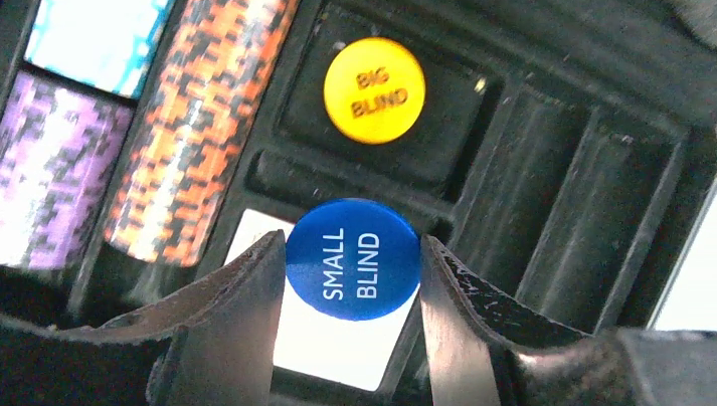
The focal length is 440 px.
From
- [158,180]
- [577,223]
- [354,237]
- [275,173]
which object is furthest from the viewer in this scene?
[577,223]

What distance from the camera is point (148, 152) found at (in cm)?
16.7

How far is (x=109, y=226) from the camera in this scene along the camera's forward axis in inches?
6.86

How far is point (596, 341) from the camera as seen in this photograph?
3.8cm

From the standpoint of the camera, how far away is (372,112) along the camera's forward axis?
209 millimetres

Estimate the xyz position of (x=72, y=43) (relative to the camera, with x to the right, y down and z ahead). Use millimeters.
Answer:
(-102, -57, 155)

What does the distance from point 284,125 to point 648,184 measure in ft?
0.623

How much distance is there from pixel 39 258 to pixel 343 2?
6.37 inches

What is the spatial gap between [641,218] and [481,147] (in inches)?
3.74

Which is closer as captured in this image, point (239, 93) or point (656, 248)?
point (239, 93)

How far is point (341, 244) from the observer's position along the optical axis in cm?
14.6

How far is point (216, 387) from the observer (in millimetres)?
80

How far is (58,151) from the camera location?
160 millimetres

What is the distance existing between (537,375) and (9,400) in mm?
51

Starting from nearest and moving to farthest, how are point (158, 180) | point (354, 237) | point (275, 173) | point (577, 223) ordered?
point (354, 237) < point (158, 180) < point (275, 173) < point (577, 223)

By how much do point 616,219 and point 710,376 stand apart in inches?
9.11

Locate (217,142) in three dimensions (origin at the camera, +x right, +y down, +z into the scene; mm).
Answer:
(-55, -24, 171)

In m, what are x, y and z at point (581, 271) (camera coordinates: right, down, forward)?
(0.125, 0.038, 0.238)

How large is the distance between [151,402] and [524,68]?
197 millimetres

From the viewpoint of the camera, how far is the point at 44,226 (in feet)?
0.541

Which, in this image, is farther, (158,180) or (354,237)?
(158,180)

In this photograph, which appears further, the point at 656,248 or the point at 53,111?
the point at 656,248

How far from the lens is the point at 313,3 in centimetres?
18.4
